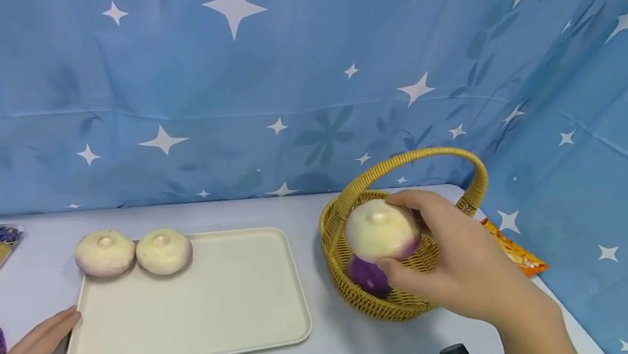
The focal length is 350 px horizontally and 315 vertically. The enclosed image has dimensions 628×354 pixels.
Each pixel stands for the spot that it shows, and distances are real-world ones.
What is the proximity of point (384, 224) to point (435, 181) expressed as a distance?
44.7 centimetres

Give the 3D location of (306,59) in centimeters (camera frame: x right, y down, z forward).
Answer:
(-1.0, -15.7, 44.2)

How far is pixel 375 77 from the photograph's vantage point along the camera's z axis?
1.699 feet

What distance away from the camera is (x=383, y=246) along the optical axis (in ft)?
1.143

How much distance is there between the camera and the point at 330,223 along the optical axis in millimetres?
477

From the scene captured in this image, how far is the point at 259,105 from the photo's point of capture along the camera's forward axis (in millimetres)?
472

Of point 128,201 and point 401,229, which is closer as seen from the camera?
point 401,229

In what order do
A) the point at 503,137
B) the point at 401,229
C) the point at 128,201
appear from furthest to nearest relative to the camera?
the point at 503,137 → the point at 128,201 → the point at 401,229

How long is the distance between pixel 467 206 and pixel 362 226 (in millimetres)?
223

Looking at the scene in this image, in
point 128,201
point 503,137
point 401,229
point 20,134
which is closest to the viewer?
point 401,229

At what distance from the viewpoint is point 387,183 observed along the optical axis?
2.450ft

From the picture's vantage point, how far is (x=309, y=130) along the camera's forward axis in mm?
553

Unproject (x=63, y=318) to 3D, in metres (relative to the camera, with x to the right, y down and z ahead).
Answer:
(-0.309, 0.192, 0.401)

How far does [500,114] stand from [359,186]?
37.6cm

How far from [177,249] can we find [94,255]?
10.6 cm

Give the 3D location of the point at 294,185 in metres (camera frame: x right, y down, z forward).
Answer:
(-0.035, 0.019, 0.650)

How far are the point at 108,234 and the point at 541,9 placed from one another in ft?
2.251

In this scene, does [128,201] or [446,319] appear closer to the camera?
[446,319]

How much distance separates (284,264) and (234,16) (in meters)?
0.374

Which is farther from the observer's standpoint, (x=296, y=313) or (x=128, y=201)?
(x=128, y=201)

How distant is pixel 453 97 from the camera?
60.0 cm

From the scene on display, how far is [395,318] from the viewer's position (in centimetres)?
49.2

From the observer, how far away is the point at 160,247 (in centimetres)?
47.9
